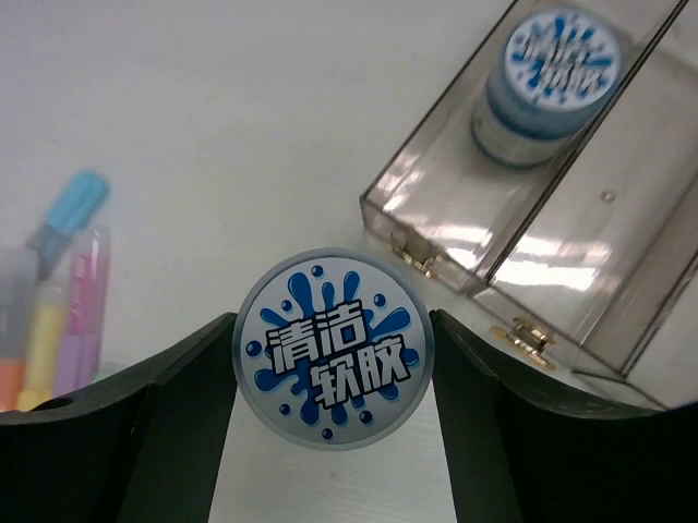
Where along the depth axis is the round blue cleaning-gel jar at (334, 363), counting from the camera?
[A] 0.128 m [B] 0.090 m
A
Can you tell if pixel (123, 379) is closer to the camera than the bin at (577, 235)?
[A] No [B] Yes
B
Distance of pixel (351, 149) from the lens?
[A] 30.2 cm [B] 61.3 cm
A
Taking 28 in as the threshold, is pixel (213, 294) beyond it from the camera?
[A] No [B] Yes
A
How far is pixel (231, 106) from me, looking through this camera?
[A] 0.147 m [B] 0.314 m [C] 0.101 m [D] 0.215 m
B
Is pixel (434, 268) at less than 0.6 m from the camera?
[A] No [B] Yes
B
